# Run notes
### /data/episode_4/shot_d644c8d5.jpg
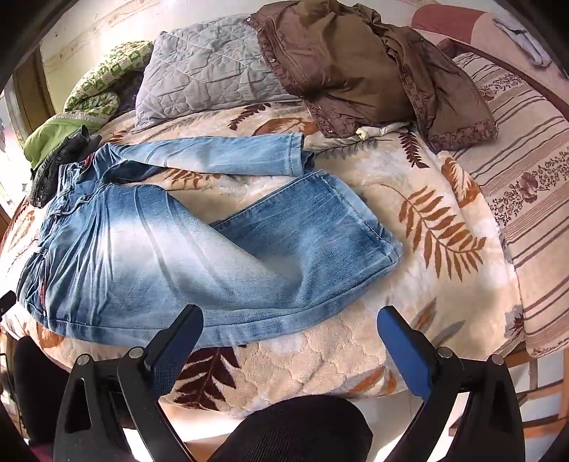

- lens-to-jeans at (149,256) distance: 19.8 cm
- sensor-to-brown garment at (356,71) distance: 30.2 cm
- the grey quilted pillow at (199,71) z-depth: 36.8 cm
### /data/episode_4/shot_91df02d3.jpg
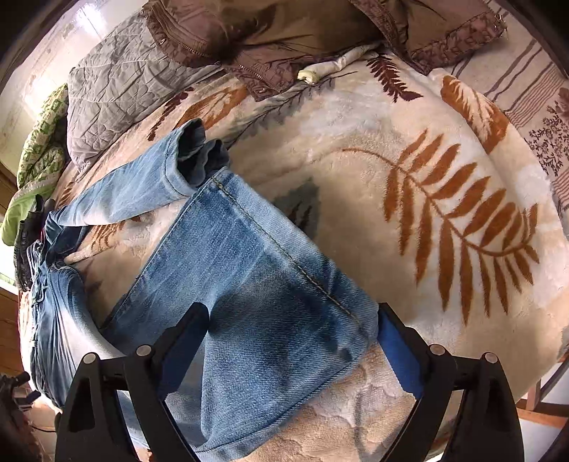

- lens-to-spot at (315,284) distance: 10.5 cm
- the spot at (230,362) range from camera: 9.6 cm
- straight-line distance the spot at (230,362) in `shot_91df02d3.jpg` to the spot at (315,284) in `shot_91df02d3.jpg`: 5.8 cm
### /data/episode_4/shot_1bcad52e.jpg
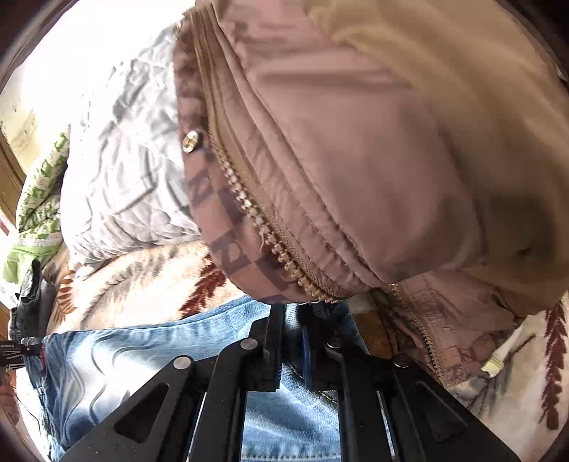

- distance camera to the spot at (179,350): 15.4 cm
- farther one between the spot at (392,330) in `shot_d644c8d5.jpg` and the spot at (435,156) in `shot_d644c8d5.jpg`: the spot at (435,156) in `shot_d644c8d5.jpg`
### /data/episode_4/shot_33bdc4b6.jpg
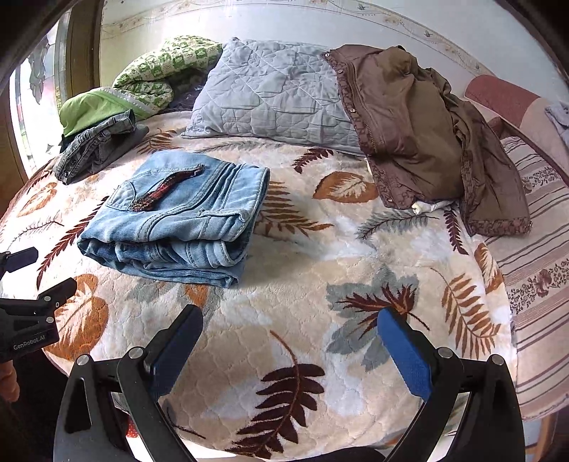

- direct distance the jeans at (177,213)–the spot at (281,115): 36.6 cm
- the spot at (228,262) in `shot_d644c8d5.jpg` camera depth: 19.6 cm
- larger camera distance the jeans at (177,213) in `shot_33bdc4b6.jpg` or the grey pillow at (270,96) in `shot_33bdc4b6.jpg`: the grey pillow
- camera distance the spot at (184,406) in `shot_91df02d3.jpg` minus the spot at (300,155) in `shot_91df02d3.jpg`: -8.0 cm
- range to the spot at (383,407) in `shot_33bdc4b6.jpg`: 16.7 cm
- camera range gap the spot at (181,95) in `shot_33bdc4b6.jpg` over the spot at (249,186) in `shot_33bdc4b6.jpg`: 29.9 cm
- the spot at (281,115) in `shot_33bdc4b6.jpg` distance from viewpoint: 44.3 cm
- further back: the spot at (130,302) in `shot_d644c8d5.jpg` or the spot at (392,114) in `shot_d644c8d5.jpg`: the spot at (392,114) in `shot_d644c8d5.jpg`
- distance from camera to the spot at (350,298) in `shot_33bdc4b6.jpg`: 24.9 cm
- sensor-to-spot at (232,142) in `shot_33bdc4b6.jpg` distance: 48.4 cm
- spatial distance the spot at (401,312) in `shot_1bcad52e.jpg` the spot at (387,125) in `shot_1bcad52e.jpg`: 12.4 cm
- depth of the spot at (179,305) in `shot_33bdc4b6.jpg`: 20.7 cm
